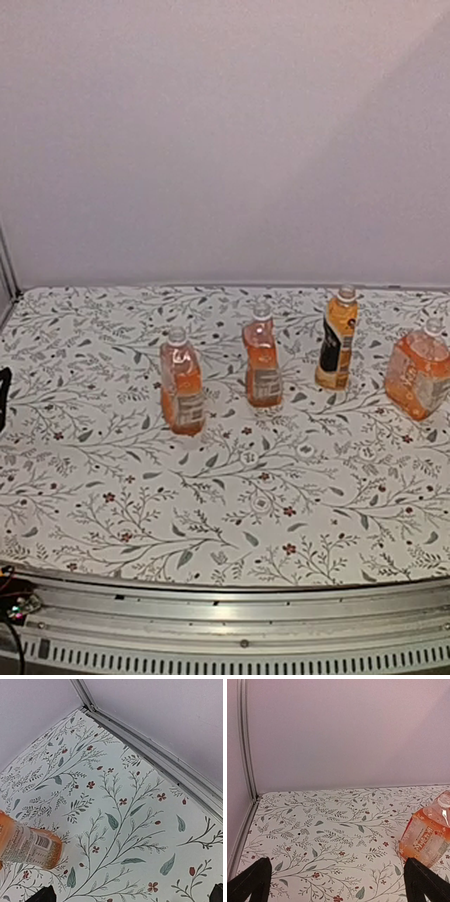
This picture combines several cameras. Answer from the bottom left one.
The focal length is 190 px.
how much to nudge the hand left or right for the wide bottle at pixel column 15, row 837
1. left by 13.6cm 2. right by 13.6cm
1
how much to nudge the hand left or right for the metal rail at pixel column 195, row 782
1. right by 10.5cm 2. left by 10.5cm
1
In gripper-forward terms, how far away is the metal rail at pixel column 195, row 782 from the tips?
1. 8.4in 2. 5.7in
1
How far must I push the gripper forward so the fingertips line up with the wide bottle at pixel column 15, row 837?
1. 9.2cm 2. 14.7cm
1
